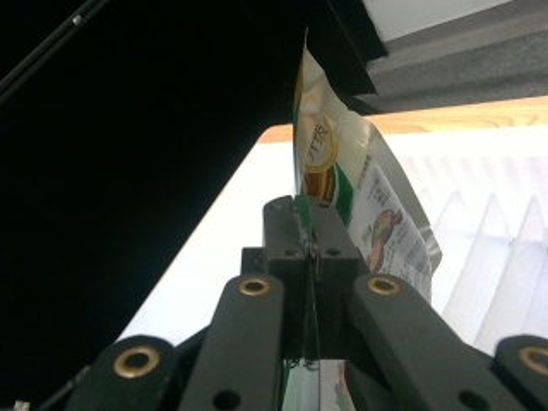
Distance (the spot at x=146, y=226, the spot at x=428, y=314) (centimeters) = 134
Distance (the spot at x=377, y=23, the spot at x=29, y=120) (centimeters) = 156
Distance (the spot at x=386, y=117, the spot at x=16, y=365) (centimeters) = 124
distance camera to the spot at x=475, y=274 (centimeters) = 30
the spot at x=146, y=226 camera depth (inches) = 52
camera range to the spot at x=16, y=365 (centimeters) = 108
